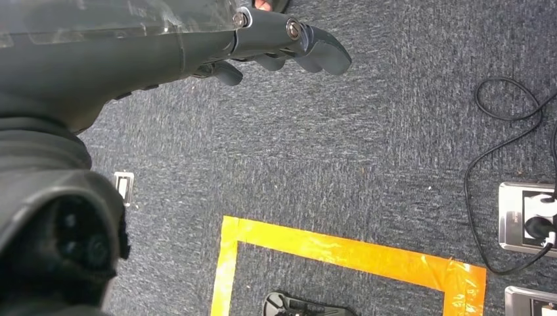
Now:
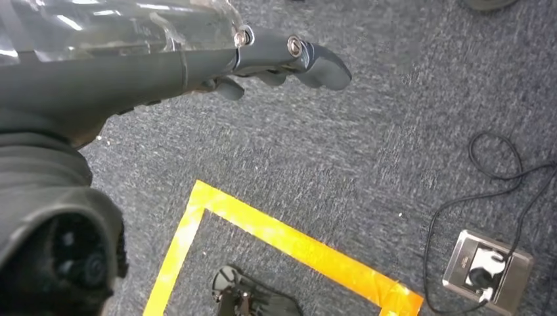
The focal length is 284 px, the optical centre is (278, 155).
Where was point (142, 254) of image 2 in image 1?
[190, 305]
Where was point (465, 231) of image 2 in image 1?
[503, 184]
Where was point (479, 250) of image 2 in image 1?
[526, 199]
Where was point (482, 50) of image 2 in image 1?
[454, 8]
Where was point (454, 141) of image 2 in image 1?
[458, 99]
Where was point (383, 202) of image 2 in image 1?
[409, 180]
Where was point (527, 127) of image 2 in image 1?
[526, 61]
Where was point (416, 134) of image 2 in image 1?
[418, 105]
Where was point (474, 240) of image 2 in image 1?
[517, 190]
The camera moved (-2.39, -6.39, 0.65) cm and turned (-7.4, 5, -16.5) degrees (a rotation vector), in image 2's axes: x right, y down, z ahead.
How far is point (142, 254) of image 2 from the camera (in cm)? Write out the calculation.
Same point in image 1: (190, 305)
Lens distortion: small
Without the rotation = (190, 305) rotated by (7.4, -5, 16.5) degrees = (134, 232)
Disparity in y = 232 − 254 = -22 px
Pixels from centre = 232 − 155 = 77 px
Depth = (focal length × move down − pixels from centre × move ahead) ÷ disparity = (284 × (-6.39) − 77 × 0.65) ÷ (-22) = (-1814.76 − 50.05) ÷ (-22) = -1864.81 ÷ (-22) = 84.8 cm
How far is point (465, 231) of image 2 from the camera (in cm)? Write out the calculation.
Same point in image 1: (503, 184)
Lens distortion: small
Without the rotation = (503, 184) rotated by (7.4, -5, 16.5) degrees = (451, 202)
Disparity in y = 202 − 231 = -29 px
Pixels from centre = 202 − 155 = 47 px
Depth = (focal length × move down − pixels from centre × move ahead) ÷ disparity = (284 × (-6.39) − 47 × 0.65) ÷ (-29) = (-1814.76 − 30.55) ÷ (-29) = -1845.31 ÷ (-29) = 63.6 cm
